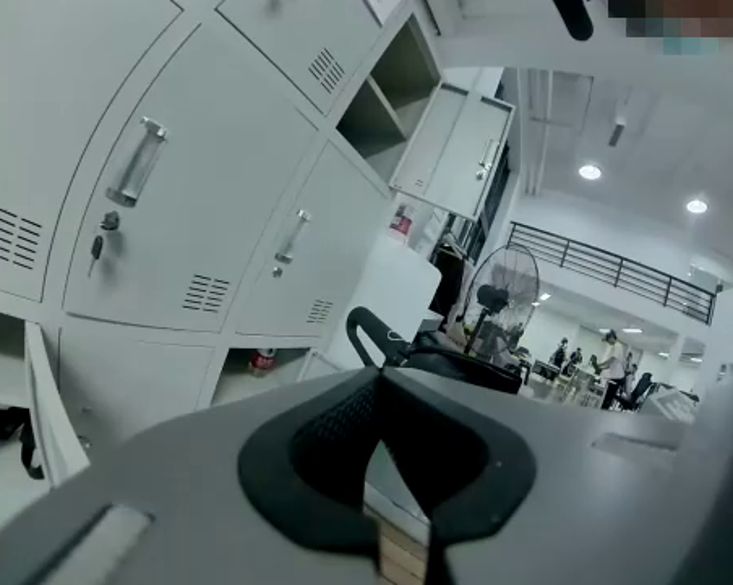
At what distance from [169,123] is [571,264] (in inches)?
289.17

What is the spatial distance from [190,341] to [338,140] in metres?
0.454

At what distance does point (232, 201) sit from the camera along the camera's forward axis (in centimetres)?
32.7

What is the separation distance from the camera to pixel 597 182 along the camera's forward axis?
388.7 cm

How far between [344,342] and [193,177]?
548 millimetres

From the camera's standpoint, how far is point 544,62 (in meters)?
0.783

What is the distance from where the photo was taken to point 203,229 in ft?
1.026

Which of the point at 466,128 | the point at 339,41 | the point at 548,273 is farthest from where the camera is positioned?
the point at 548,273

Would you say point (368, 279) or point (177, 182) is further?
point (368, 279)

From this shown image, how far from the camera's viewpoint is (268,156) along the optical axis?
33.3 centimetres

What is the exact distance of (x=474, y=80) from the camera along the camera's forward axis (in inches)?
57.34

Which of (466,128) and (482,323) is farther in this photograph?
(482,323)

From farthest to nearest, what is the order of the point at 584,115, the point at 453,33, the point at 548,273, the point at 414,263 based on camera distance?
the point at 548,273, the point at 584,115, the point at 453,33, the point at 414,263

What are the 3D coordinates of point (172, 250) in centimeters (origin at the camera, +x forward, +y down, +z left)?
(29.1, -5.1, 27.3)

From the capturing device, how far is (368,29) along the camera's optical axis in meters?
0.321

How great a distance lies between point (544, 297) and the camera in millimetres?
5450

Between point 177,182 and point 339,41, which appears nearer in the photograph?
point 177,182

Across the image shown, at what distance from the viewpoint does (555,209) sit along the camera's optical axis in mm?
5155

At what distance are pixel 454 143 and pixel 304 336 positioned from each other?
0.654 m

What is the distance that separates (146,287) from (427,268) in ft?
2.629

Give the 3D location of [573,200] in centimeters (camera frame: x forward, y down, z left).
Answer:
(489.7, -224.9, -541.2)

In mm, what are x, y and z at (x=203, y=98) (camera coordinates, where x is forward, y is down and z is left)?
(222, -242, 215)

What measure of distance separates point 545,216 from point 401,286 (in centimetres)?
671.6
